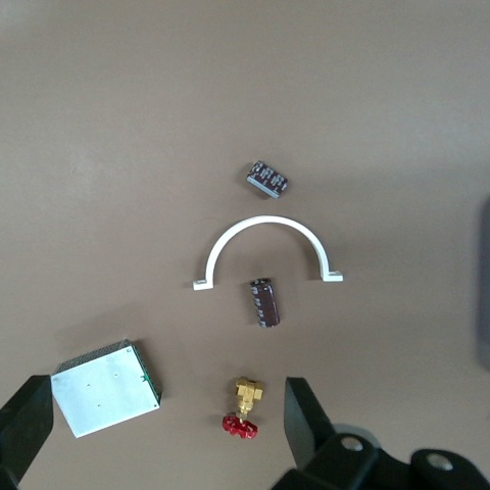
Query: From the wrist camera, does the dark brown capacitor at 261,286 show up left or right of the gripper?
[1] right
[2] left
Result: 1
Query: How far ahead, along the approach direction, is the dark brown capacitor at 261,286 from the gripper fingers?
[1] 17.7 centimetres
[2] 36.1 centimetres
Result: 2
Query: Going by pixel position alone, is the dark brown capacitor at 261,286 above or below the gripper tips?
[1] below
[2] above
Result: 2
